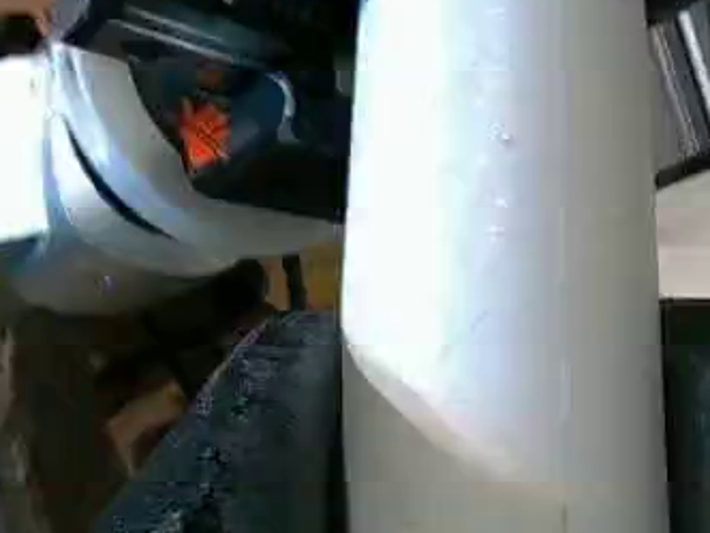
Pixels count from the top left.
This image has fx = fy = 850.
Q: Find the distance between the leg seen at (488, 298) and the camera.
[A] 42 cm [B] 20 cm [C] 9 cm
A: C
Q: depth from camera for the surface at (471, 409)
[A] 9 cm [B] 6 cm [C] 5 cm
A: A
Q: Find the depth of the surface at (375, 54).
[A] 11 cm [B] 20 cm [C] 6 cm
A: A
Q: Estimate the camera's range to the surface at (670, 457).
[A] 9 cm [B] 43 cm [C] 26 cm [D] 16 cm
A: A
